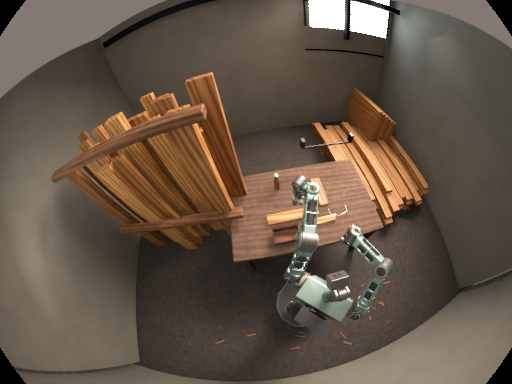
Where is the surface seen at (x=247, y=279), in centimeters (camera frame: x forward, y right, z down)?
(204.8, -10.5, 107.9)

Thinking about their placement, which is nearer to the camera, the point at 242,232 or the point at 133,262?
the point at 242,232

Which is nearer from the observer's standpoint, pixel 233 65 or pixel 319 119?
pixel 233 65

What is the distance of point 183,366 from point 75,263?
5.918 ft

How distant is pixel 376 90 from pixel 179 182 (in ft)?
13.567

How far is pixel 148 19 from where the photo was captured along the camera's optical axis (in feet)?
4.111

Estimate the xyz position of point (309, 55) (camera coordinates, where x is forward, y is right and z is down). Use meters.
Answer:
(2.334, 0.898, -2.292)

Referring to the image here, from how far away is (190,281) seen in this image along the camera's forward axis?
2.090 meters

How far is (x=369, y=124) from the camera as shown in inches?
98.99

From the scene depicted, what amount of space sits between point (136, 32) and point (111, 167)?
244.9cm

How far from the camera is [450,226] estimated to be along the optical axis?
161.4 cm

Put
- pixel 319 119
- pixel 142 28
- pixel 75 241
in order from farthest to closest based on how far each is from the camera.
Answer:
pixel 319 119 > pixel 142 28 > pixel 75 241

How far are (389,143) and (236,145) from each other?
295.6cm

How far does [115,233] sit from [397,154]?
467.6cm

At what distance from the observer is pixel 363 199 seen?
1597mm

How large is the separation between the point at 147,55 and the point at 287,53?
2.271 meters

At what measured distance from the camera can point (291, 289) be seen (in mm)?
1696

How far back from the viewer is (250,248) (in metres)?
1.493

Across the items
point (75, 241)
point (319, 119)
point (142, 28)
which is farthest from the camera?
point (319, 119)

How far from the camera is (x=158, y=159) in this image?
4.339ft

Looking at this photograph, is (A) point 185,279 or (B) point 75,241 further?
(A) point 185,279

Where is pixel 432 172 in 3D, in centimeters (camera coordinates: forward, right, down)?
(196.3, 293.2, -32.4)

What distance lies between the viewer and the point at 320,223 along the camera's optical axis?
1.512 m
